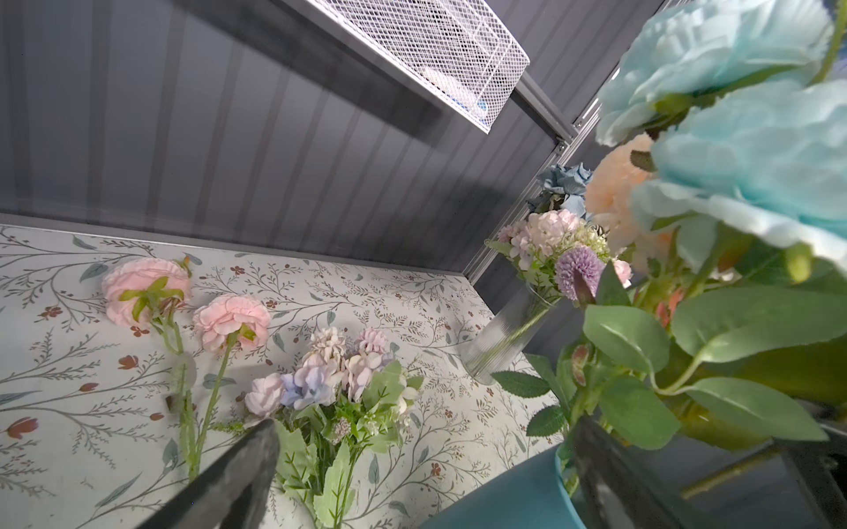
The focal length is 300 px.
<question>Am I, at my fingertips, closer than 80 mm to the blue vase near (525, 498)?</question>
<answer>no</answer>
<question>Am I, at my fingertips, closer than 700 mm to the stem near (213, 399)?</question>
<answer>yes</answer>
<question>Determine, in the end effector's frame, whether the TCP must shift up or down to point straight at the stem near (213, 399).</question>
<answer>down</answer>
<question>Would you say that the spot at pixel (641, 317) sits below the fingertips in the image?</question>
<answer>no</answer>
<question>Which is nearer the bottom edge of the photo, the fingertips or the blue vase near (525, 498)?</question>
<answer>the blue vase near (525, 498)</answer>
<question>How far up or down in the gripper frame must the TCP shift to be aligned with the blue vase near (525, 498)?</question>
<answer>142 mm down</answer>
